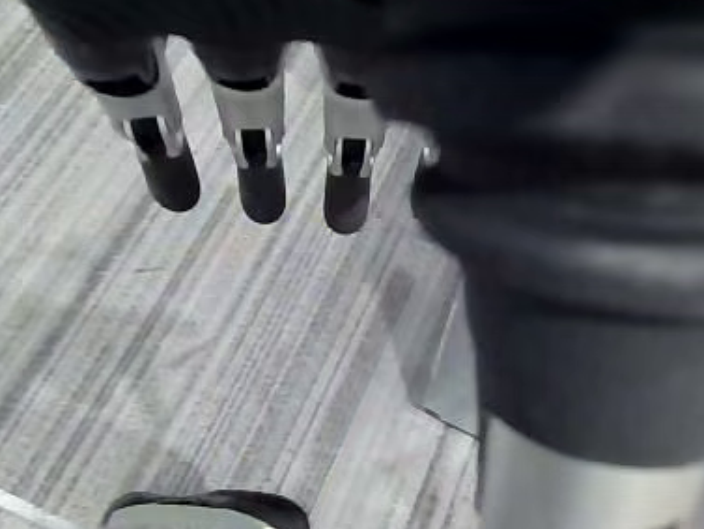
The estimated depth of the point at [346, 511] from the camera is 57.6 cm.
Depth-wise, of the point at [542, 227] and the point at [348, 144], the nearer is the point at [542, 227].
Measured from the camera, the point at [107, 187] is 63.7 cm away.
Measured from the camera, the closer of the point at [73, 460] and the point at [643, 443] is the point at [643, 443].
